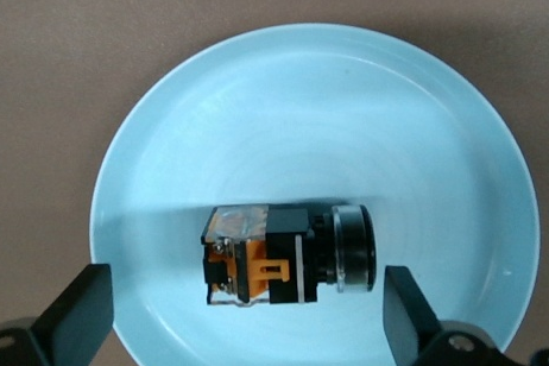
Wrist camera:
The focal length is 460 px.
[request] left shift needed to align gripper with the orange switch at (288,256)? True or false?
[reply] False.
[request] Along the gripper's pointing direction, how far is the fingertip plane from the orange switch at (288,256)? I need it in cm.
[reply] 1.2 centimeters.
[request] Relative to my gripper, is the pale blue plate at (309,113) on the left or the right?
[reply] Right for the pale blue plate at (309,113).
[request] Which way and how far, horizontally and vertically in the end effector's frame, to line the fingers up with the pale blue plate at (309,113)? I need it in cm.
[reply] The gripper should go 2.4 centimeters right and 6.1 centimeters up.
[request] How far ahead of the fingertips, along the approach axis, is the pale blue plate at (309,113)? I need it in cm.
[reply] Looks like 3.6 centimeters.
